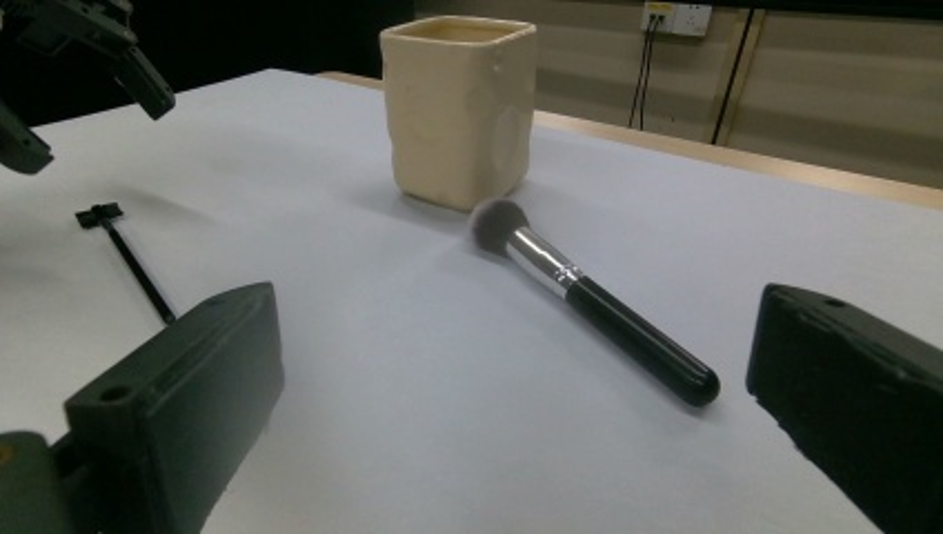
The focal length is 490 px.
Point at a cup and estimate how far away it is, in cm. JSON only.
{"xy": [459, 61], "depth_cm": 26.7}
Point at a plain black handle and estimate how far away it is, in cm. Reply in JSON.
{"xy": [663, 357], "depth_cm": 20.2}
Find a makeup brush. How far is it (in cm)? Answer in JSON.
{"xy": [501, 232], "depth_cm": 27.7}
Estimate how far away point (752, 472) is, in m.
0.17
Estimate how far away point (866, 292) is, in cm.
25.7
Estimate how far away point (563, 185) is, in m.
0.36
